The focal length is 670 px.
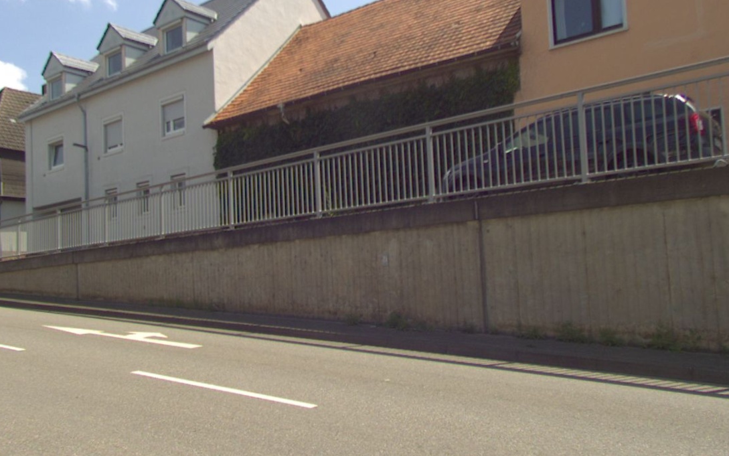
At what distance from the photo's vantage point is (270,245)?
1297 cm

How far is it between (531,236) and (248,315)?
6.04 m

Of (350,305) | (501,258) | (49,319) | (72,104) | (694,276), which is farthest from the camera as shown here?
(72,104)

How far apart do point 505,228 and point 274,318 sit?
4980 mm

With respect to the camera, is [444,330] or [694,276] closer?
[694,276]

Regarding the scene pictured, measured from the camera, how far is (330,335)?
34.5 ft

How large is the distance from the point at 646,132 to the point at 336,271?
536cm

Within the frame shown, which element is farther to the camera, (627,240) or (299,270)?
(299,270)

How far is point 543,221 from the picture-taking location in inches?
384

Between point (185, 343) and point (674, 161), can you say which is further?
point (185, 343)

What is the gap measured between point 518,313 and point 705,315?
7.78 feet

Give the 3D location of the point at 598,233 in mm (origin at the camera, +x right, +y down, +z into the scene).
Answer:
(3113, 77, 9272)

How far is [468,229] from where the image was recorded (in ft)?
34.1

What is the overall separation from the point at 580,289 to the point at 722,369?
6.98 ft

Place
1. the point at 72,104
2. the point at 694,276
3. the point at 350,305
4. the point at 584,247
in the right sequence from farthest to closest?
the point at 72,104
the point at 350,305
the point at 584,247
the point at 694,276

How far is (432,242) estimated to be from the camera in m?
10.8

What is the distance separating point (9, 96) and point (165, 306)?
30.8 metres

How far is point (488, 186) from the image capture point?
11.3 metres

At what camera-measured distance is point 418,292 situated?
10917 mm

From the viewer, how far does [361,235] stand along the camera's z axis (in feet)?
38.3

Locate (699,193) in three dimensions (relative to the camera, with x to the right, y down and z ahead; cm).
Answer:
(402, -40, 847)

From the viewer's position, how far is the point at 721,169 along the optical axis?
27.6 ft

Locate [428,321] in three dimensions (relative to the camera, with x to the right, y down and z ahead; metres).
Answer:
(1.01, 1.46, 10.78)
